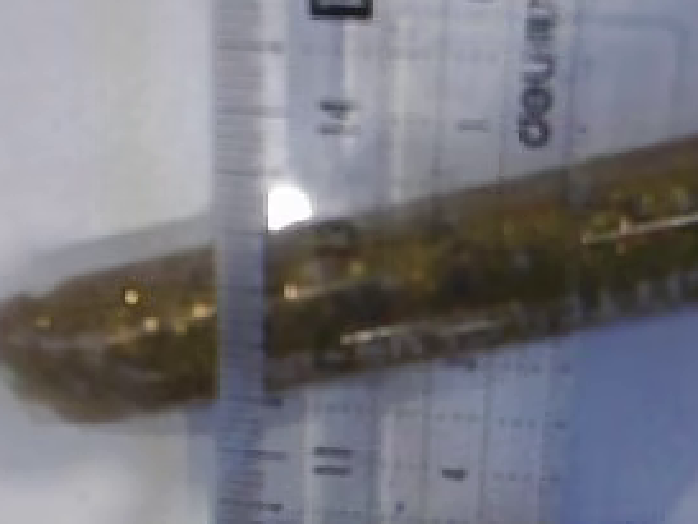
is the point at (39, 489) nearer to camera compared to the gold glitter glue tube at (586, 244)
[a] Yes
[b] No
[b]
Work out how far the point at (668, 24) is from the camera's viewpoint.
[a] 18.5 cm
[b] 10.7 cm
[b]
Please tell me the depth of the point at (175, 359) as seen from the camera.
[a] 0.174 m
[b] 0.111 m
[b]
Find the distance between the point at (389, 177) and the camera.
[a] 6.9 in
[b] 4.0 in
[b]
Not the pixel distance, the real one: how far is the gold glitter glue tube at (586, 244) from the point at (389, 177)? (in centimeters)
1.7 cm.
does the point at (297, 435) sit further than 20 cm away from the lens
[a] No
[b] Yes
[a]
